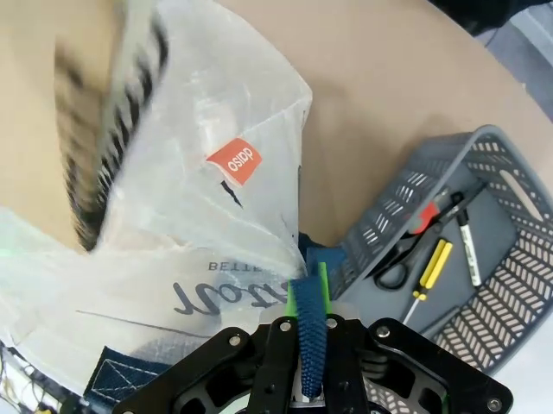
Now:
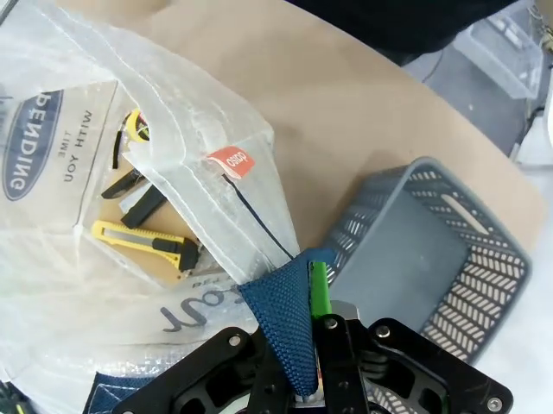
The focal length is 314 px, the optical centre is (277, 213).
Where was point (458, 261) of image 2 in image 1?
[505, 245]
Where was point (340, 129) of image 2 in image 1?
[395, 87]
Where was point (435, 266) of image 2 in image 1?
[482, 247]
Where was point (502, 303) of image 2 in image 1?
[546, 298]
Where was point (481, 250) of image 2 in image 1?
[531, 236]
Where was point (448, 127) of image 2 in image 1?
[509, 99]
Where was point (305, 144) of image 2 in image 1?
[357, 99]
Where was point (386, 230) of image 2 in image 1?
[436, 202]
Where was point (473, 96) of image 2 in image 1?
[527, 74]
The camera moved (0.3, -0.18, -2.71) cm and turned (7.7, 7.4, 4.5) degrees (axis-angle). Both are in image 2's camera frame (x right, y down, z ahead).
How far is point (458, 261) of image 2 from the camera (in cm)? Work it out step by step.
Same point in image 1: (505, 245)
Lens distortion: too large to triangulate
Estimated depth ≈ 41.3 cm
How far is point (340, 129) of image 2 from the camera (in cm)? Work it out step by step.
Same point in image 1: (395, 87)
Lens distortion: too large to triangulate
Estimated depth ≈ 38.0 cm
